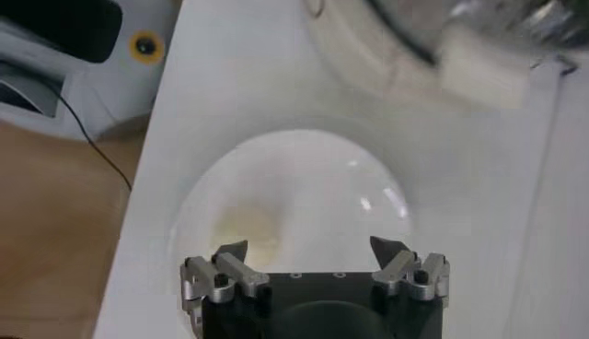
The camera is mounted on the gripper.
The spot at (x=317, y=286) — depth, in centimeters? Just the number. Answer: 15.5
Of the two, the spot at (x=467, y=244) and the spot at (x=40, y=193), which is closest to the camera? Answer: spot at (x=467, y=244)
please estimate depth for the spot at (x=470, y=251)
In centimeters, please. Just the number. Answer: 46.6
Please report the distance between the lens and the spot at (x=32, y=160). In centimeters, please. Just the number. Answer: 94.0
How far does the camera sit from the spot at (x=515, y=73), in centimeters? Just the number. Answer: 23.4
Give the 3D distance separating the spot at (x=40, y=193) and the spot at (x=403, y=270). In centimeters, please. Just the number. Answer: 117.1
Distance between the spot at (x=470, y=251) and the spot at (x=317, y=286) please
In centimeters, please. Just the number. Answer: 41.0
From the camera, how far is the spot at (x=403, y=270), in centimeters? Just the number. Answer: 16.2
